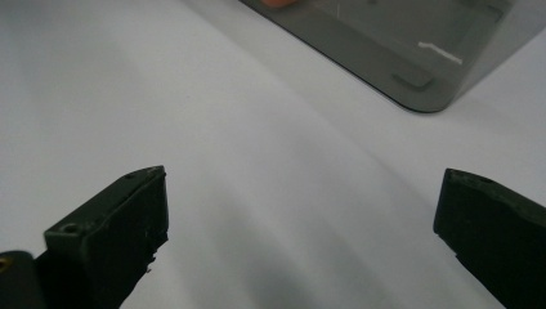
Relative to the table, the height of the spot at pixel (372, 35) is 0.000 meters.
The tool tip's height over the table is 0.039 meters.
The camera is 0.136 meters above the table.
